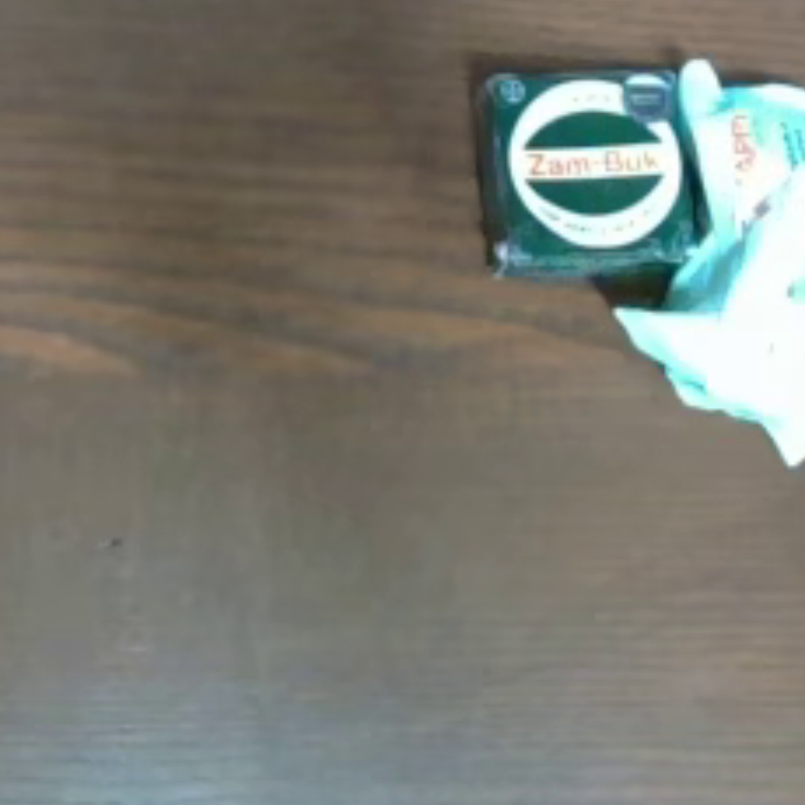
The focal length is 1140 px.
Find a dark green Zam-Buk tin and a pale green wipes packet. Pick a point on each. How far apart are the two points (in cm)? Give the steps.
Dark green Zam-Buk tin: at (586, 173), depth ≈ 36.1 cm
Pale green wipes packet: at (740, 334), depth ≈ 34.6 cm
Gap in the image plane ≈ 6.8 cm
Depth gap = 36.1 − 34.6 = 1.5 cm
Straight-line distance = √(gap in the image plane² + depth gap²) = √(6.8² + 1.5²) = 7.0 cm
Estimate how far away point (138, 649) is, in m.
0.350
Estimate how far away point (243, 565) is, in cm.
35.7
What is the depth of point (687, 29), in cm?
40.0
